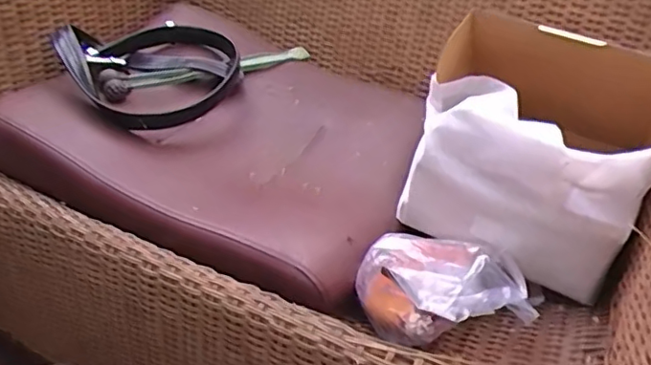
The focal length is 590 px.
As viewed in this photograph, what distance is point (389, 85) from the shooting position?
1.03m

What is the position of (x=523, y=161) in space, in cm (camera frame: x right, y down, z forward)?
(22.3, -2.4, 66.7)

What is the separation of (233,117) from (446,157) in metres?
0.37

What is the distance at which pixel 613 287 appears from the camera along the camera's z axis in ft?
2.32

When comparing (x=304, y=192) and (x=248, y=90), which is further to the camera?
(x=248, y=90)

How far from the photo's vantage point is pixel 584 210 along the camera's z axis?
2.190 ft

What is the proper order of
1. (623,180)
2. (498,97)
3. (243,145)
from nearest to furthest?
(623,180)
(498,97)
(243,145)

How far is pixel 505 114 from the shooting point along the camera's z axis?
2.260 feet

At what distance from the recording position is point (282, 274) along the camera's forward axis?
2.245 feet

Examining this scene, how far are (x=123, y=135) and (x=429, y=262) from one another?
0.47m

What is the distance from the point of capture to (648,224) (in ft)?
2.18

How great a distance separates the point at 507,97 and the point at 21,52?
719mm

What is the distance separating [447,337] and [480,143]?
9.23 inches

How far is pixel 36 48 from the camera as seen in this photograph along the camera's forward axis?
0.91 m

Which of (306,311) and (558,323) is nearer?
(306,311)

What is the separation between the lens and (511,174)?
688 millimetres

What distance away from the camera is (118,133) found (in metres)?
0.85

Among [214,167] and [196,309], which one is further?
[214,167]

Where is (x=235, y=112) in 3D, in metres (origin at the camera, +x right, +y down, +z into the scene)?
(-0.145, -0.113, 0.950)

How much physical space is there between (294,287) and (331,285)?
0.177 ft

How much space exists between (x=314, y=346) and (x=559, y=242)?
0.33m

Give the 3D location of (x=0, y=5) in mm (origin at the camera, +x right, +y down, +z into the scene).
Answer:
(-459, -251, 835)

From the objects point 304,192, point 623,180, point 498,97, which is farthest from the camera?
point 304,192
